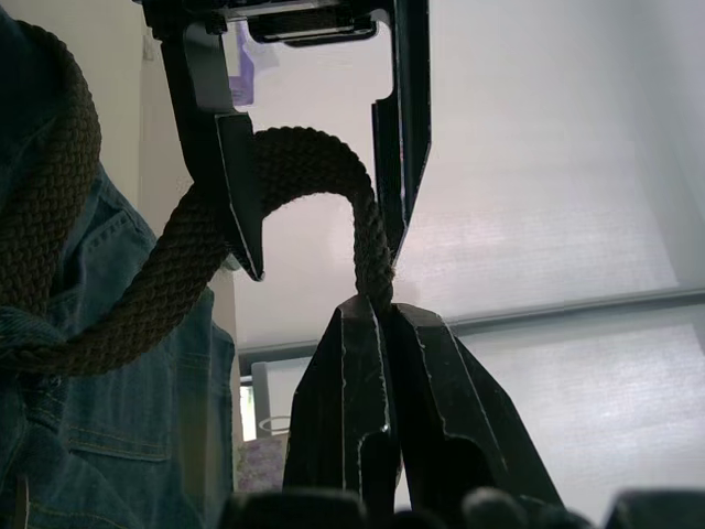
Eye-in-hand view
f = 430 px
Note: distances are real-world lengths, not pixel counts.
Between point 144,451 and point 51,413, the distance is 10.2 centimetres.
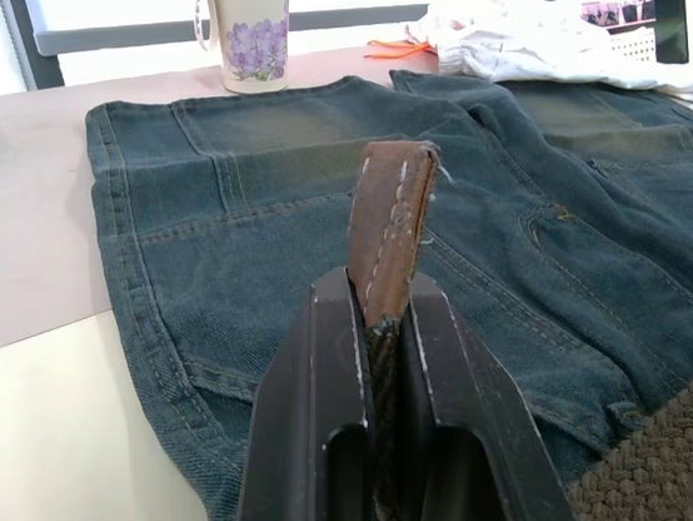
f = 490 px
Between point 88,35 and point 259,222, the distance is 56.2 centimetres.
